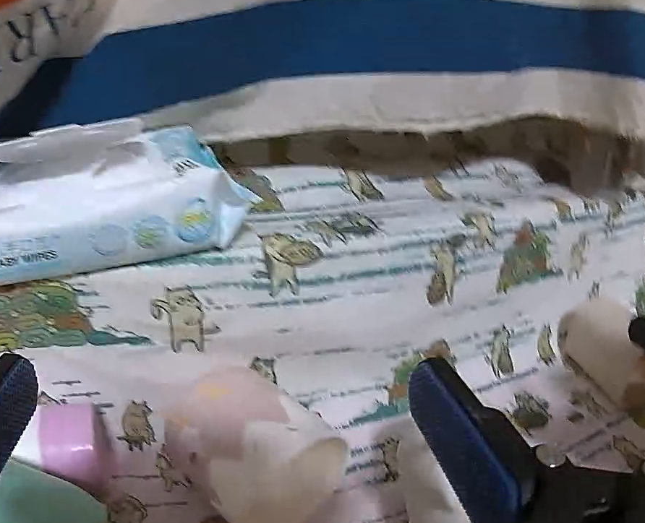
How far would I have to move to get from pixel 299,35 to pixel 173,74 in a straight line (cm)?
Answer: ~10.0 cm
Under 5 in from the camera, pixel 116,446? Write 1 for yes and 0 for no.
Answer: 0
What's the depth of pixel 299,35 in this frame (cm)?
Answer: ~30.2 cm
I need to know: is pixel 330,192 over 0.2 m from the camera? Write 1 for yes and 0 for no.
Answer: 1
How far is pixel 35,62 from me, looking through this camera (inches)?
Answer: ~9.0 in
